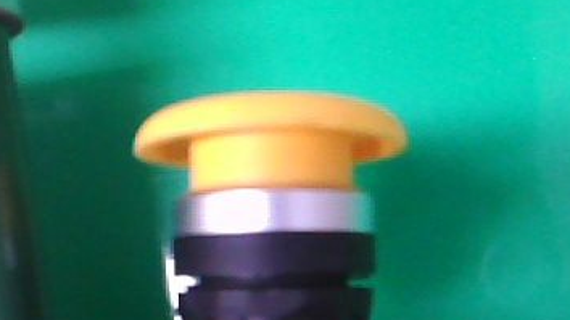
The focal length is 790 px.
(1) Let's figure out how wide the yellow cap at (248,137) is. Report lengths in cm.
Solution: 1.2 cm
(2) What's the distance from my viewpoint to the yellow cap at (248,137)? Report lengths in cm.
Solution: 10.6 cm
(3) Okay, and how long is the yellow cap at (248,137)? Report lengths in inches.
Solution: 1.5 in
